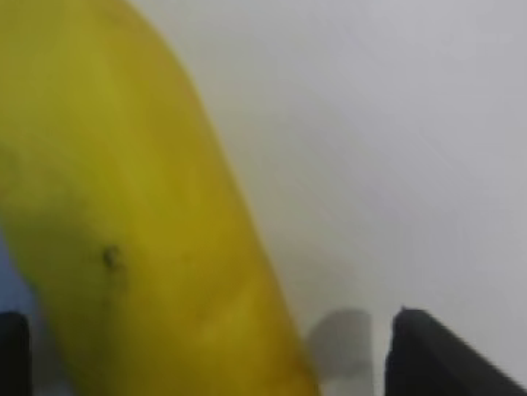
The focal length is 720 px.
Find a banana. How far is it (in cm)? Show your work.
Pixel: (116, 200)
Endpoints: (35, 292), (243, 202)
Size in the image = √((243 − 35)² + (292 − 202)²) = 227 px
Actual size ≈ 3.0 cm
Distance from the camera = focal length × actual size ÷ size in the image = 720 × 3.0 ÷ 227 = 9.5 cm
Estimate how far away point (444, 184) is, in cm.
13.1
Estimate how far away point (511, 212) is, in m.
0.133
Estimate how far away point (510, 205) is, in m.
0.133
